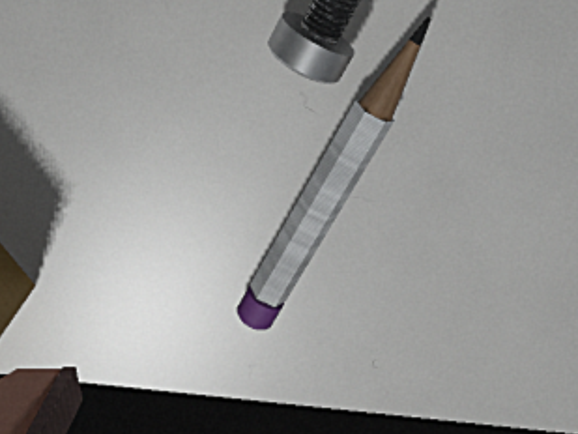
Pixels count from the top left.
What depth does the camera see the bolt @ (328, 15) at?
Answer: 18 centimeters
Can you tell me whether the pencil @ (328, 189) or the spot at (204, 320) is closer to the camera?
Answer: The pencil @ (328, 189)
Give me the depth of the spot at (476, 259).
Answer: 22 centimeters
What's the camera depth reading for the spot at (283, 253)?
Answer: 21 centimeters
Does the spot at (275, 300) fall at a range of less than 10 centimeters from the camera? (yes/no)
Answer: No
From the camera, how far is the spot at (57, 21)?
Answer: 20 centimeters
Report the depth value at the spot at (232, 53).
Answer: 20 centimeters
